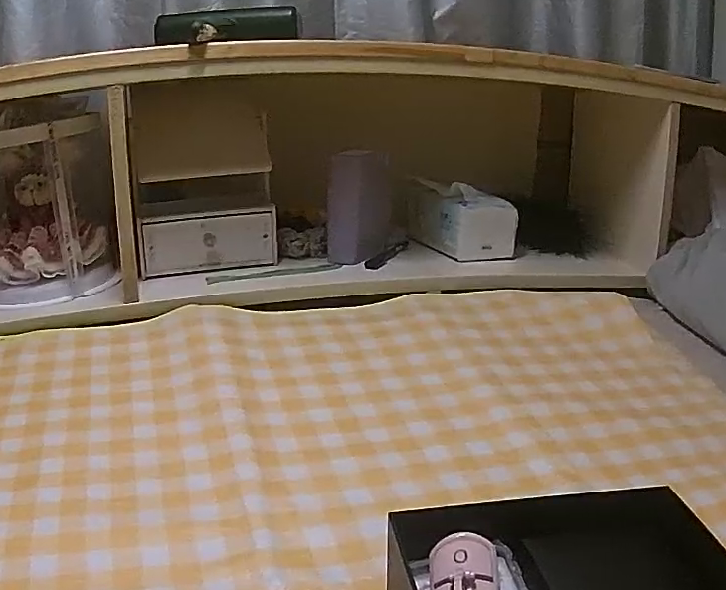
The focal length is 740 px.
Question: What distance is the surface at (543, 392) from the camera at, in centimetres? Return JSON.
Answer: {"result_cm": 69.8}

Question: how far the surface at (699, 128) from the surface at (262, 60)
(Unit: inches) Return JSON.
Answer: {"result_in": 32.8}

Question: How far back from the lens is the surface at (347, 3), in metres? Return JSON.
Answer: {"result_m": 1.080}

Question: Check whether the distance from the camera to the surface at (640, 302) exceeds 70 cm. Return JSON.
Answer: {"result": true}

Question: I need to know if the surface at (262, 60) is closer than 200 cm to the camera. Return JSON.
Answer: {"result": true}

